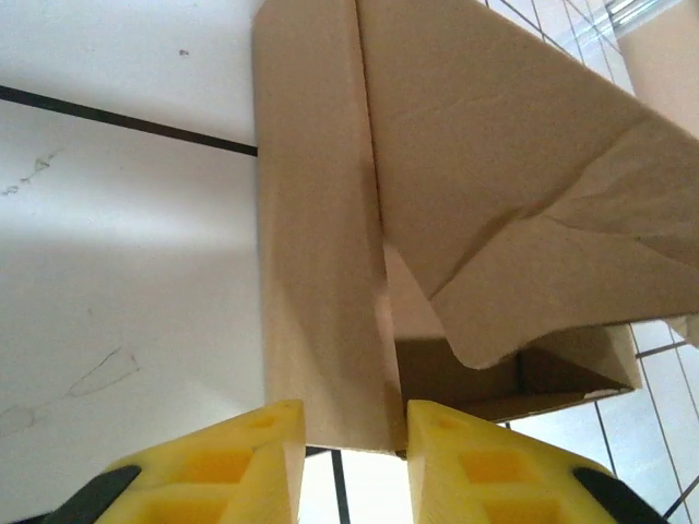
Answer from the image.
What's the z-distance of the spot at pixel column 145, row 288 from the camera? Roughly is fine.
115 mm
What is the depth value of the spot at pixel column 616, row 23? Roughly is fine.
645 mm
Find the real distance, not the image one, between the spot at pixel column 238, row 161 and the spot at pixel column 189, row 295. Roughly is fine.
50 mm
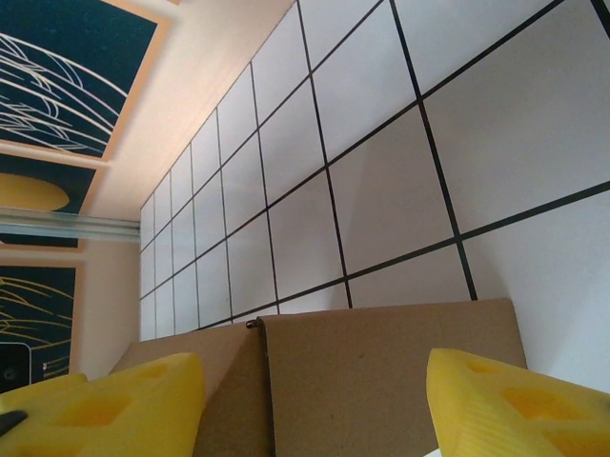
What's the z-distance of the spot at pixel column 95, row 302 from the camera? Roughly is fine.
810 mm
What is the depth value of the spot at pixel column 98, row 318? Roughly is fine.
802 mm
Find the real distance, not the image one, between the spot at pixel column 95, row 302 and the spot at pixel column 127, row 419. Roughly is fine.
867 mm
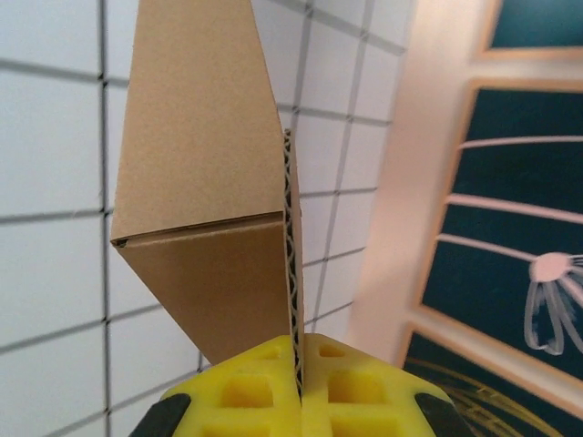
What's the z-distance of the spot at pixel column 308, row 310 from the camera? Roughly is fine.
533 mm
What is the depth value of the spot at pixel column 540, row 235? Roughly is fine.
418 mm
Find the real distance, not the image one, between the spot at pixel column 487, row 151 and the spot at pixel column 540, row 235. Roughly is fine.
117 mm
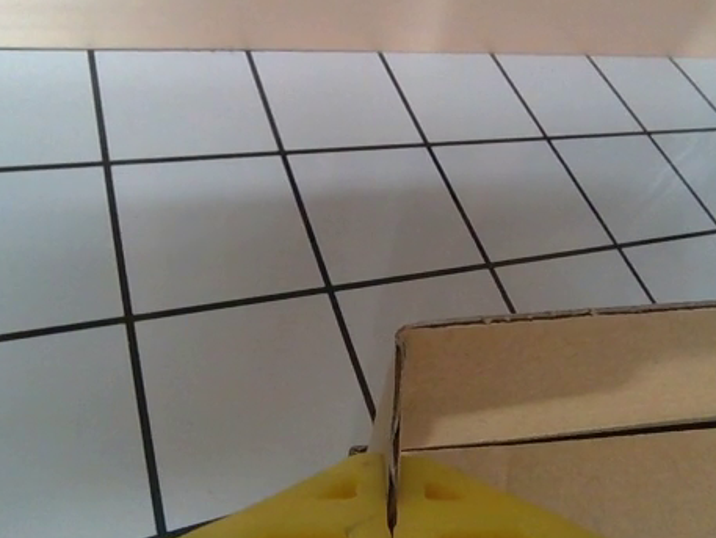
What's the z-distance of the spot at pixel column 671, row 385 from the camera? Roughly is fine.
116 mm
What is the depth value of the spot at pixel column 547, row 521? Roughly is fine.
71 mm
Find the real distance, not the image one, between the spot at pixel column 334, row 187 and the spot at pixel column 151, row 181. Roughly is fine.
104 mm
